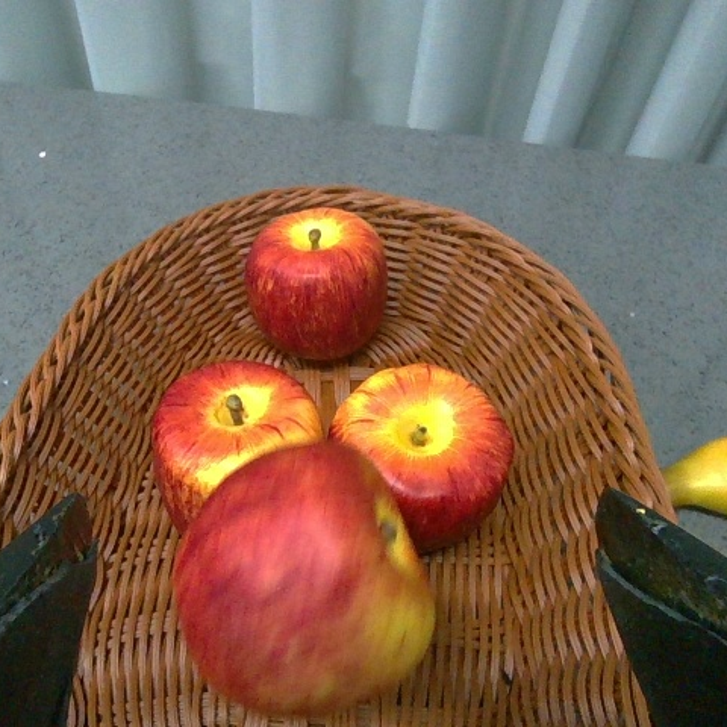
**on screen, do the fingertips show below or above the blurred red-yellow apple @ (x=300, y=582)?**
Above

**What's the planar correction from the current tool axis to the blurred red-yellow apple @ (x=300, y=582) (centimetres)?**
Left: 0.3 centimeters, down: 3.9 centimeters

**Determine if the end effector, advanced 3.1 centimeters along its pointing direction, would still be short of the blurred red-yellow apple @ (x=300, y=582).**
No

